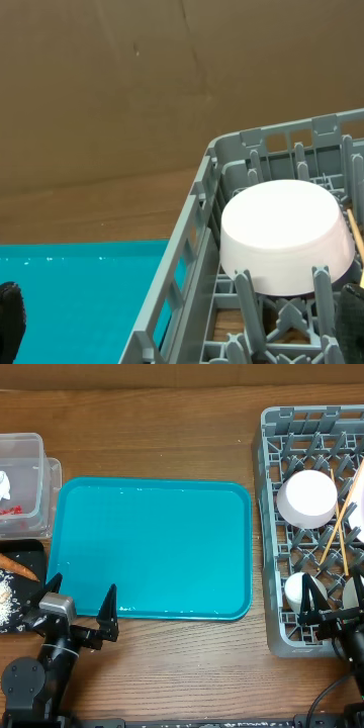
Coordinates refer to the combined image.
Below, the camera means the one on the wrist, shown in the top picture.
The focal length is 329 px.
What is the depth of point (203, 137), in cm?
63.0
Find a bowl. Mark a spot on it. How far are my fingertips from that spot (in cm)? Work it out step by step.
Where the fingertips would meet: pixel (178, 301), depth ≈ 9.5 cm
Bowl: pixel (288, 237), depth ≈ 24.7 cm
Forward = object depth - fingertip depth = 24.7 - 9.5 = 15.2 cm
Right of the fingertips ≈ 8.3 cm
Down from the fingertips ≈ 0.8 cm
Total distance = √(forward² + right² + down²) = √(15.2² + 8.3² + 0.8²) = 17.3 cm
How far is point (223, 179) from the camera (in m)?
0.45
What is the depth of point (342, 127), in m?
0.43
